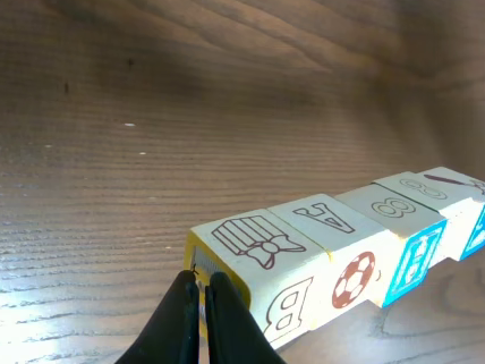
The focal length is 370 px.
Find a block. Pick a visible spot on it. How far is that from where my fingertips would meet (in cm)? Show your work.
Where the fingertips would meet: pixel (200, 291), depth ≈ 9.5 cm
Block: pixel (248, 245), depth ≈ 10.2 cm
Ahead = object depth − fingertip depth = 10.2 − 9.5 = 0.7 cm
Right of the fingertips ≈ 1.3 cm
Down from the fingertips ≈ -1.0 cm
Total distance = √(ahead² + right² + down²) = √(0.7² + 1.3² + (-1.0)²) = 1.8 cm
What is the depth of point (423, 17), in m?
0.349
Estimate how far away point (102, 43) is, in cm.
20.1
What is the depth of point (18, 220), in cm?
18.2
